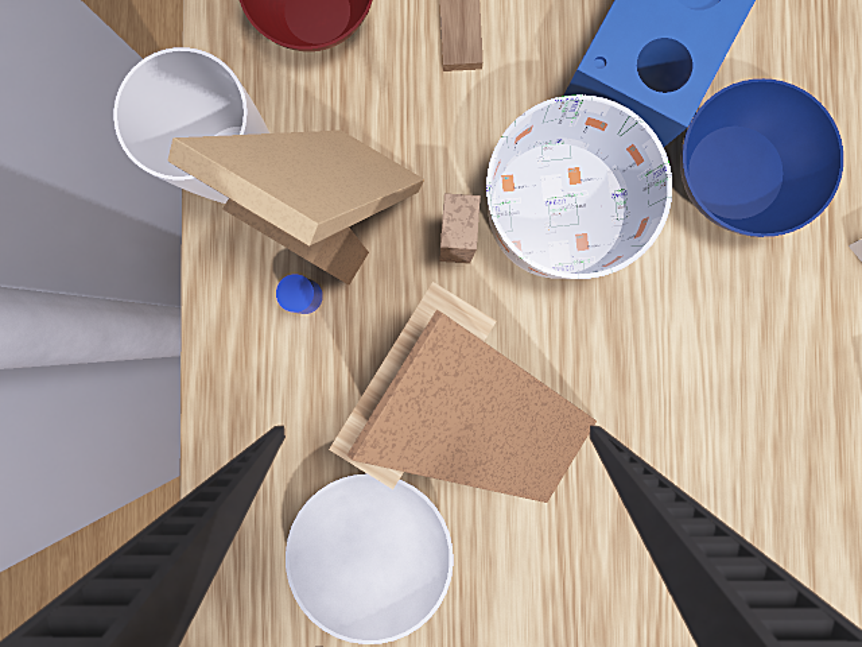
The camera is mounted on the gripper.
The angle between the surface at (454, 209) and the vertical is 90 degrees.
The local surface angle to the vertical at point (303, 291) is 90 degrees.
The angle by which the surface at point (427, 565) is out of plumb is 51 degrees.
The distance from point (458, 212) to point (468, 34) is 18 cm.
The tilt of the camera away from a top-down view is 2 degrees.
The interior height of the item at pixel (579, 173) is 6 cm.
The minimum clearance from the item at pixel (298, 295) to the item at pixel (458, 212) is 11 cm.
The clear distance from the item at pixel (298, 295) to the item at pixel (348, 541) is 14 cm.
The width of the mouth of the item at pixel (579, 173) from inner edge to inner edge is 13 cm.
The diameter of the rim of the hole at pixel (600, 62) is 1 cm.
